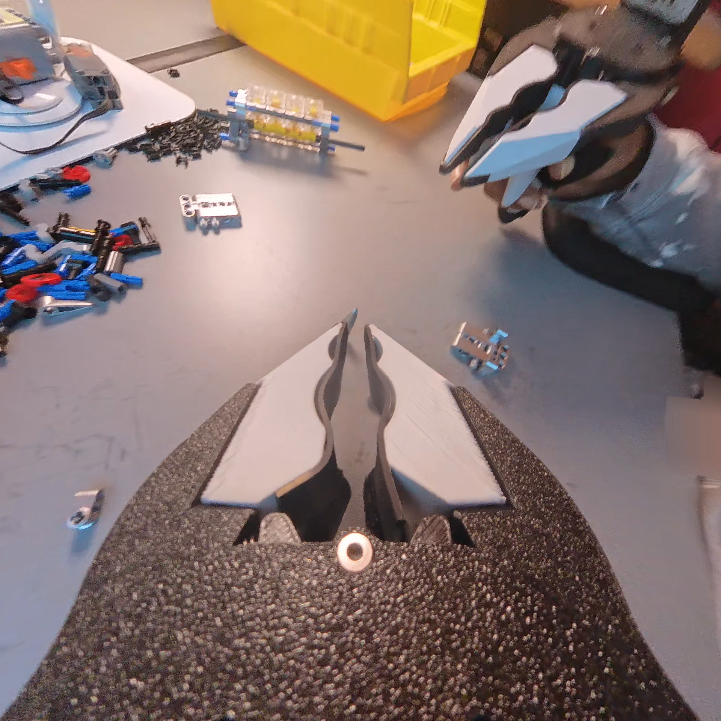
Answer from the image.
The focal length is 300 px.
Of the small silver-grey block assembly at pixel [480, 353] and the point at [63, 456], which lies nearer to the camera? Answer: The closer one is the point at [63, 456].
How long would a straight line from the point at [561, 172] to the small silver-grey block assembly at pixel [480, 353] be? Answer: It comes to 14.2 centimetres.
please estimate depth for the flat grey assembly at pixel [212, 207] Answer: 22.9 centimetres, roughly.
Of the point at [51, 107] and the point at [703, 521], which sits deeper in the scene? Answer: The point at [51, 107] is further.
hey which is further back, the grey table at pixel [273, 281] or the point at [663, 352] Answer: That would be the point at [663, 352].
